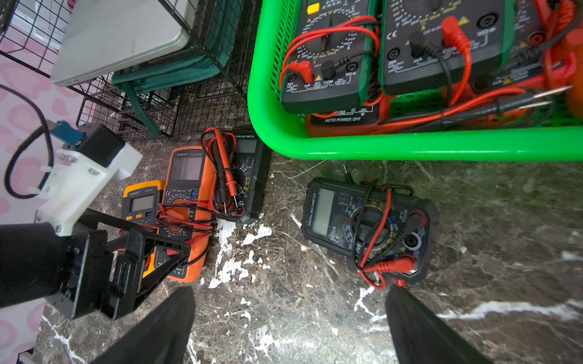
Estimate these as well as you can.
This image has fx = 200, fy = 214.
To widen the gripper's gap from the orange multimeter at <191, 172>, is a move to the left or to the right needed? Right
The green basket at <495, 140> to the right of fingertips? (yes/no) Yes
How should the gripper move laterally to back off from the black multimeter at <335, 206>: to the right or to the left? Left
